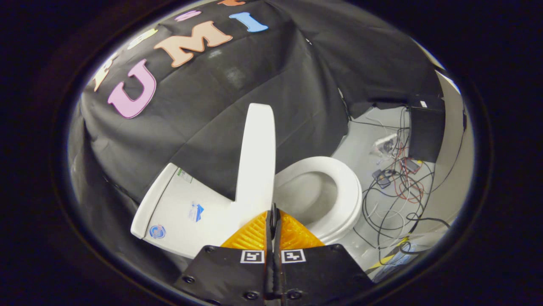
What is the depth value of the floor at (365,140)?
The camera is 30.5 inches from the floor at (365,140).
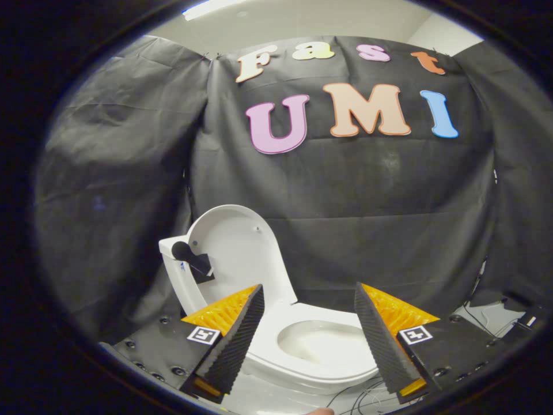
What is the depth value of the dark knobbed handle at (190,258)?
The camera is 13.9 inches from the dark knobbed handle at (190,258).
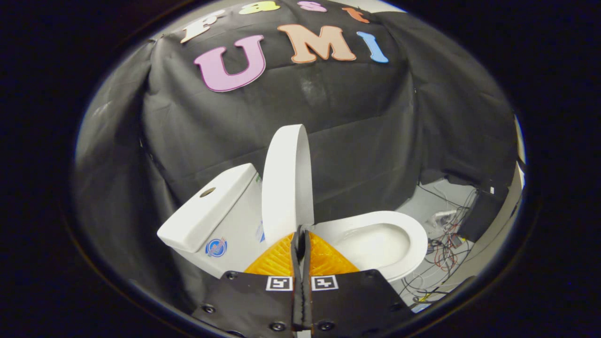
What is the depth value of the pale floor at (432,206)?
The camera is 28.5 inches from the pale floor at (432,206).
